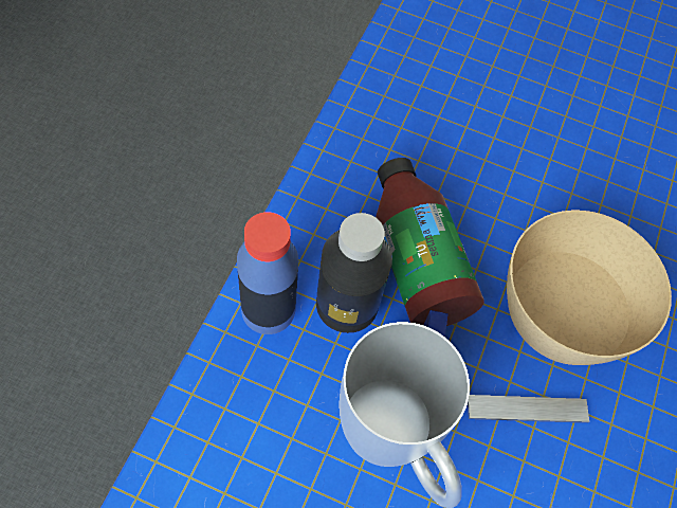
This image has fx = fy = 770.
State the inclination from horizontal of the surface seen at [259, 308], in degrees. 90 degrees.
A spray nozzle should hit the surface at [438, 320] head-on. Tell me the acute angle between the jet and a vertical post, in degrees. 0 degrees.
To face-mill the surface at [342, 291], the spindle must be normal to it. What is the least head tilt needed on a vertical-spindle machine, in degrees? 89 degrees.
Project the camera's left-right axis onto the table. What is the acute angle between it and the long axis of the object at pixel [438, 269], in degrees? 74 degrees.
